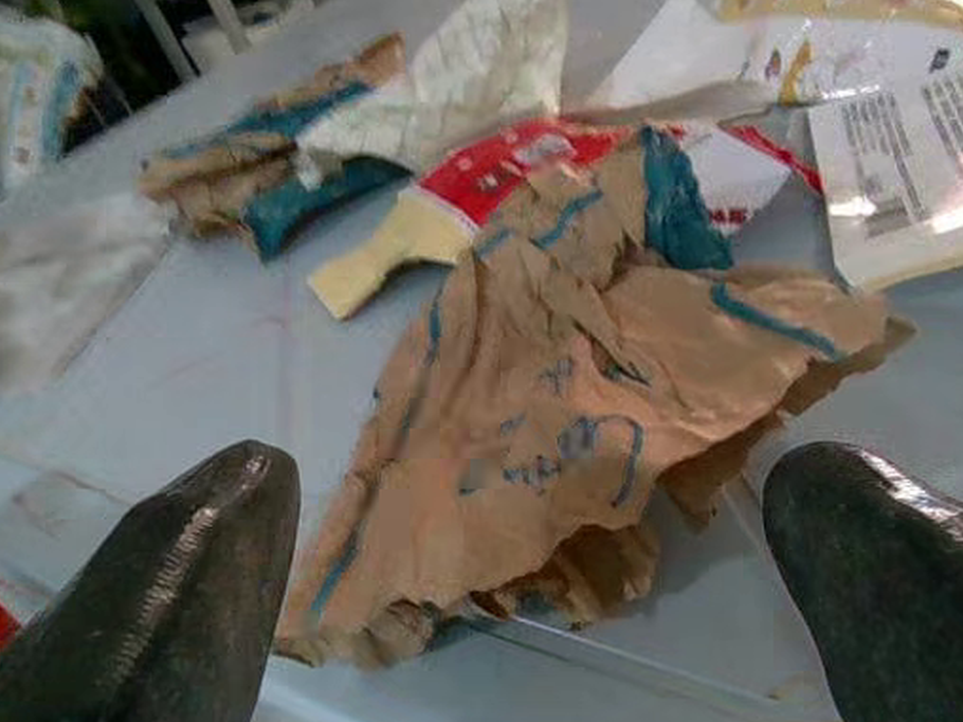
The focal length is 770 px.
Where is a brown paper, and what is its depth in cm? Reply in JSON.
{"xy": [573, 370], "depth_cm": 14.7}
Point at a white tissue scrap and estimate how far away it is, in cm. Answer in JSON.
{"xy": [490, 69], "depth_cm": 31.4}
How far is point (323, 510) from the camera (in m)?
0.21
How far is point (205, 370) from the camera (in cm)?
27.7
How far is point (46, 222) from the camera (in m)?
0.45
